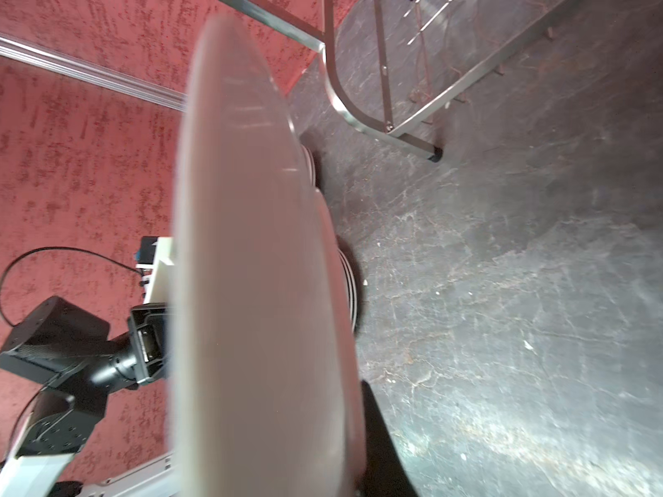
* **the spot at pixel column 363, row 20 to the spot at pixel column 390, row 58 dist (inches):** 5.1
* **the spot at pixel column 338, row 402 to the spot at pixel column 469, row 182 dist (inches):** 10.9
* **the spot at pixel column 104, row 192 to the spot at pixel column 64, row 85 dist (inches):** 10.1
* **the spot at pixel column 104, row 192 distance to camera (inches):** 28.0
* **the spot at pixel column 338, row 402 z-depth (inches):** 3.0
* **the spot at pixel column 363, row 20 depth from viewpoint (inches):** 18.7
